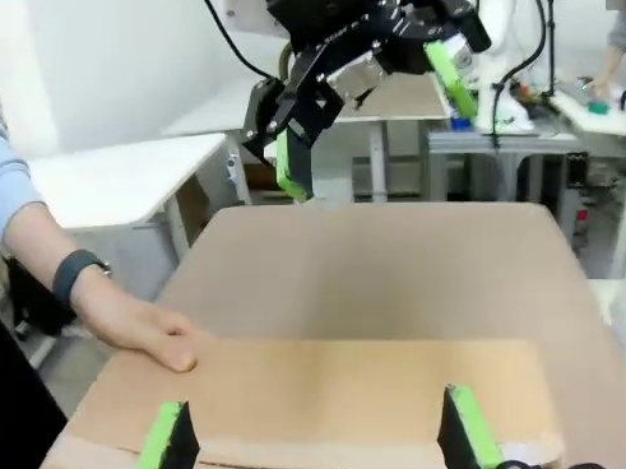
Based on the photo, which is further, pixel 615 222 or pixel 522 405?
pixel 615 222

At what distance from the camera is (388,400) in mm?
297

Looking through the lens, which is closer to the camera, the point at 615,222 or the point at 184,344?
the point at 184,344

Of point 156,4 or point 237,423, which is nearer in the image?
point 237,423

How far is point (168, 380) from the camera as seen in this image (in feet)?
1.10

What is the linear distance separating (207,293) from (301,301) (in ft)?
0.45

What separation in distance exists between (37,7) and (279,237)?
1.54 meters

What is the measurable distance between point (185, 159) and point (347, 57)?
980mm

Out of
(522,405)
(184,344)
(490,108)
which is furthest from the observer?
(490,108)

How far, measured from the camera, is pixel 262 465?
0.26 m

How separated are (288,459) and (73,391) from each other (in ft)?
6.11

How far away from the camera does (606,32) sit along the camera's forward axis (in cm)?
255.7

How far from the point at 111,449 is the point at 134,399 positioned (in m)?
0.05

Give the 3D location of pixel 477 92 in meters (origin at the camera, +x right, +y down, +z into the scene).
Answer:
(0.629, -0.552, 1.641)

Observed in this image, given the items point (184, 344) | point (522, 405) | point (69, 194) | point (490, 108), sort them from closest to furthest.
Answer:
point (522, 405) → point (184, 344) → point (69, 194) → point (490, 108)

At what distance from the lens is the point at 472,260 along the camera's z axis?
0.61 metres

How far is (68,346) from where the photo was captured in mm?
1995

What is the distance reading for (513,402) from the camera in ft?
0.91

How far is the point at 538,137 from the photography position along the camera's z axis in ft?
4.91

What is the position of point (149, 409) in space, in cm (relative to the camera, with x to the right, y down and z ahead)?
(-12.1, 12.8, 30.8)

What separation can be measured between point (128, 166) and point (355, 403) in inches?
43.61

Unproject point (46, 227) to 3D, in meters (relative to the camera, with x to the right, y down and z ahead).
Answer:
(-0.262, -0.012, 0.403)

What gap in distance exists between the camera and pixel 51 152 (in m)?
1.67
